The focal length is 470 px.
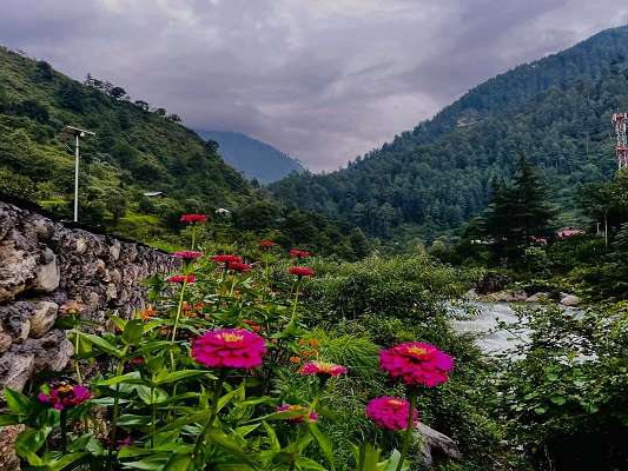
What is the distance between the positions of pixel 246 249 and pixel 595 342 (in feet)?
37.6

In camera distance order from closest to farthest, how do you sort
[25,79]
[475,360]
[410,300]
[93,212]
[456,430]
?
[456,430]
[475,360]
[410,300]
[93,212]
[25,79]

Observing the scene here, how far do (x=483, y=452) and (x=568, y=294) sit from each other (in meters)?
15.5

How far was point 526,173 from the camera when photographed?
3633 centimetres

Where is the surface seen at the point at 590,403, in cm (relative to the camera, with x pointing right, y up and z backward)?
(182, -110, -304)

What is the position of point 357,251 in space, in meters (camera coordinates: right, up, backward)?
(3.61, -1.30, -38.88)

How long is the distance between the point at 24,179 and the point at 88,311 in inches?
1147

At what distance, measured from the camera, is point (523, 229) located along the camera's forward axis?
1335 inches

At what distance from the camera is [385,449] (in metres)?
3.73

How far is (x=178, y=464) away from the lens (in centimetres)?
124

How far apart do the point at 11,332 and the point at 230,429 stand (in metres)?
1.09

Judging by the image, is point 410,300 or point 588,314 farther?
point 410,300

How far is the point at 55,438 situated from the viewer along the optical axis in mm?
2282

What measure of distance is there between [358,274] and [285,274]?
157 centimetres

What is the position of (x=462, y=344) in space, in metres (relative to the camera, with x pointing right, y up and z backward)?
(2.16, -1.58, -6.80)

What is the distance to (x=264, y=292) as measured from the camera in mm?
4231

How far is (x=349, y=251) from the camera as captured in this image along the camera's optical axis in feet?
113

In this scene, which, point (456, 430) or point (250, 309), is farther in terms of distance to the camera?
point (456, 430)

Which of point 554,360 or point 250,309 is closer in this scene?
point 250,309

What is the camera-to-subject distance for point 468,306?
26.2 feet

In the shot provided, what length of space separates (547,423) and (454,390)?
2186mm

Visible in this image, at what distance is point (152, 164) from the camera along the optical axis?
53975mm

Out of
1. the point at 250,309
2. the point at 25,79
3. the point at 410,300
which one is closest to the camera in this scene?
the point at 250,309
